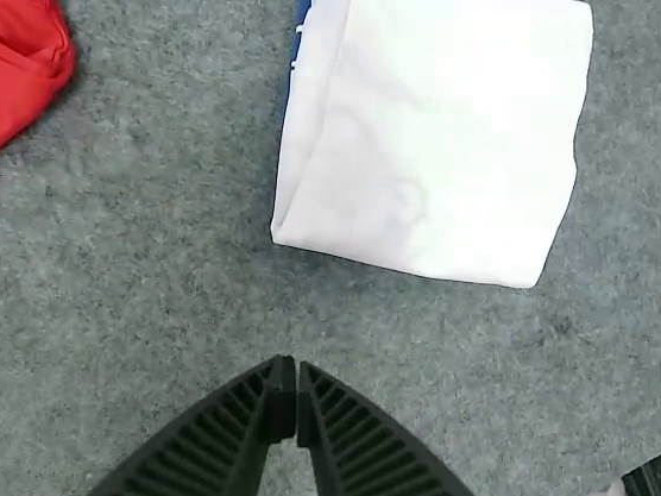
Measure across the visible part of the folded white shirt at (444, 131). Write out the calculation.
Actual size ≈ 15.1 cm
Endpoints: (285, 112), (573, 148)
Apparent size = sqrt((573 - 285)^2 + (148 - 112)^2) = 290 px
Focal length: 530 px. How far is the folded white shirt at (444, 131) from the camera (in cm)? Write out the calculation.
Distance from the camera = focal length * actual size / apparent size = 530 * 15.1 / 290 = 27.6 cm
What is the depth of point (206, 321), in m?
0.28
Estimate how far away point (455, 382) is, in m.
0.31
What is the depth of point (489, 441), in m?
0.31
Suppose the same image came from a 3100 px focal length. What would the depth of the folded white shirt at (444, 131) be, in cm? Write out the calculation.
Distance from the camera = focal length * actual size / apparent size = 3100 * 15.1 / 290 = 161.4 cm
